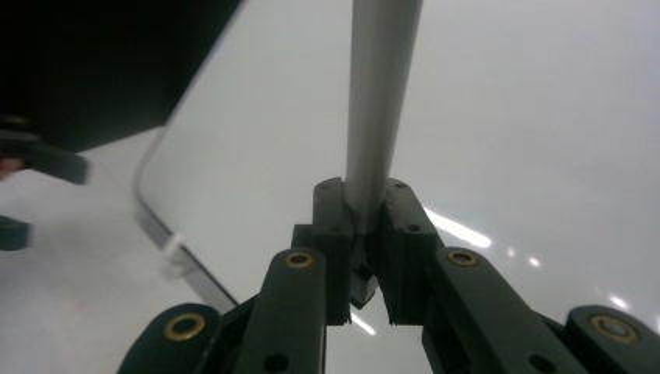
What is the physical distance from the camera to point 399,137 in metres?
0.212

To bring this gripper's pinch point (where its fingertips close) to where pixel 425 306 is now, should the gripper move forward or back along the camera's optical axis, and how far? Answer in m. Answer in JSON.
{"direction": "back", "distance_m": 0.035}

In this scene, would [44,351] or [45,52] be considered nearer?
[44,351]

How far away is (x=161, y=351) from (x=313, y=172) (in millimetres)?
189

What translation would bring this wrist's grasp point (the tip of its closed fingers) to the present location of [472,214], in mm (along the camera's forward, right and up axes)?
(63, 65, -8)

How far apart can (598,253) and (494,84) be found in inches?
4.06

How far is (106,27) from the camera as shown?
41.5 centimetres

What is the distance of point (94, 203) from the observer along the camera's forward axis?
14.84 inches

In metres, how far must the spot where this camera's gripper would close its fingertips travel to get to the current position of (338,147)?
0.124

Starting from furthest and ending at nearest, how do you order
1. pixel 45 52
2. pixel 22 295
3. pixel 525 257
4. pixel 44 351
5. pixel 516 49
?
pixel 45 52 > pixel 22 295 > pixel 44 351 > pixel 516 49 > pixel 525 257

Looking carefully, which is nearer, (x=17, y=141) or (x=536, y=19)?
(x=536, y=19)

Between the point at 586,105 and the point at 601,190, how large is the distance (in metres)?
0.046

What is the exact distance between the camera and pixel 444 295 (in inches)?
2.55

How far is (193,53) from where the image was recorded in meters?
0.481

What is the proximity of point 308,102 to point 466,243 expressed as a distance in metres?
0.156

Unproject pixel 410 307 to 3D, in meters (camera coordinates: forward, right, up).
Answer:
(0.078, 0.019, -0.028)

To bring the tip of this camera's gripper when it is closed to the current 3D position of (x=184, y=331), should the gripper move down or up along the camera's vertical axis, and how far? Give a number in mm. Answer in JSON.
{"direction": "down", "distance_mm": 17}

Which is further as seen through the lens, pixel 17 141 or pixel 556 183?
pixel 17 141

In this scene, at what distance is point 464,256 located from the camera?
0.072 metres

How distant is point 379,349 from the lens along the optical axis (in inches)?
6.76

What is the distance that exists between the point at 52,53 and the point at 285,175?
373mm

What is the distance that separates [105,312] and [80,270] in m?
0.063

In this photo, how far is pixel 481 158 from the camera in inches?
7.24

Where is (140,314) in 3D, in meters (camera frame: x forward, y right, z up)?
(0.260, -0.146, -0.098)

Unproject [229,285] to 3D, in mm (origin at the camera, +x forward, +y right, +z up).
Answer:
(235, -70, -69)

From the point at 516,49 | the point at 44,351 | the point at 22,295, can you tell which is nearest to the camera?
the point at 516,49

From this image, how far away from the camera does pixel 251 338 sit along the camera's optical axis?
0.051 m
